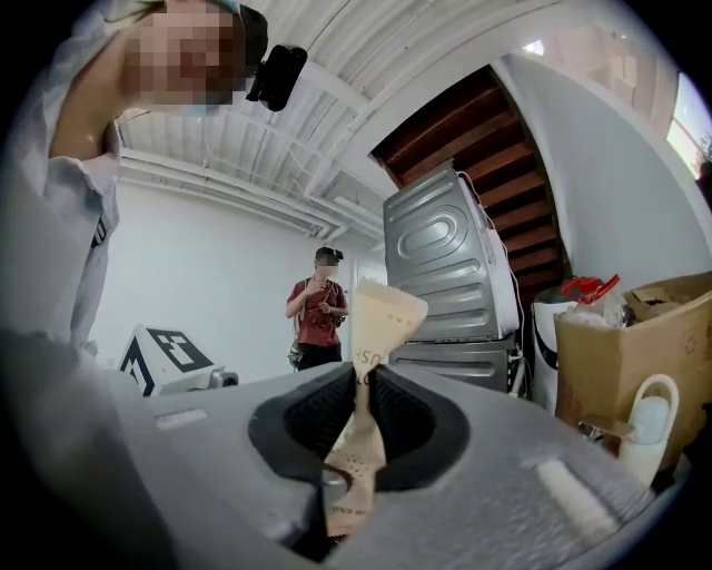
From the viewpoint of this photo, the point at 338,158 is 135 cm away.
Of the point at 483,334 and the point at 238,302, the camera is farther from the point at 238,302.
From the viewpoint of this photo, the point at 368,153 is 130 cm away.
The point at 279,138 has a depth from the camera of 129 cm.
